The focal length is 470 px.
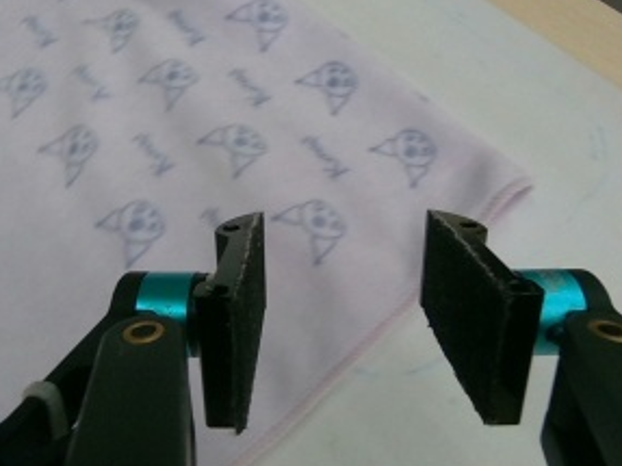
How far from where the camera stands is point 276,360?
0.603 ft

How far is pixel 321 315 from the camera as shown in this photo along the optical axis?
7.55 inches

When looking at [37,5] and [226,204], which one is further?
[37,5]

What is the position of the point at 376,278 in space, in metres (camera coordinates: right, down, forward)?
(0.027, 0.019, 0.199)

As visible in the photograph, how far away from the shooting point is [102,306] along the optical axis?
0.623ft

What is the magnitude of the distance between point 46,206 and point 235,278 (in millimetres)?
170

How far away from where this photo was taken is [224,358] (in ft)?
0.244

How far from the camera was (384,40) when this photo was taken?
255mm

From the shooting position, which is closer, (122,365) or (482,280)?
(122,365)

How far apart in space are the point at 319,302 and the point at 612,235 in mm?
134

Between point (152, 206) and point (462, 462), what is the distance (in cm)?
16.3

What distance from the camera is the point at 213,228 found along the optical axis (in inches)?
8.11

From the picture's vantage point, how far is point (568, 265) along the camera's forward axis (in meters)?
0.205

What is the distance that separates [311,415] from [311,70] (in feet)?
0.549

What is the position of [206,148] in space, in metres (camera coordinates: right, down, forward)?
(-0.050, -0.040, 0.223)

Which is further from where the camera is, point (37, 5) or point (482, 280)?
point (37, 5)

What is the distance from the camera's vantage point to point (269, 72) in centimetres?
24.4

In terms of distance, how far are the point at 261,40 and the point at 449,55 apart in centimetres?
10.1

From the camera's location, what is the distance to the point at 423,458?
0.172 meters

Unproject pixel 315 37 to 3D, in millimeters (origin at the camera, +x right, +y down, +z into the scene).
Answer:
(2, -105, 254)

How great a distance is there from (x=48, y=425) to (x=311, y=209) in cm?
15.8

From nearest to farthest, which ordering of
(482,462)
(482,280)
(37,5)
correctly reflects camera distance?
(482,280)
(482,462)
(37,5)

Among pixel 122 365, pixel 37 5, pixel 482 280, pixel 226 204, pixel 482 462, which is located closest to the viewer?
pixel 122 365
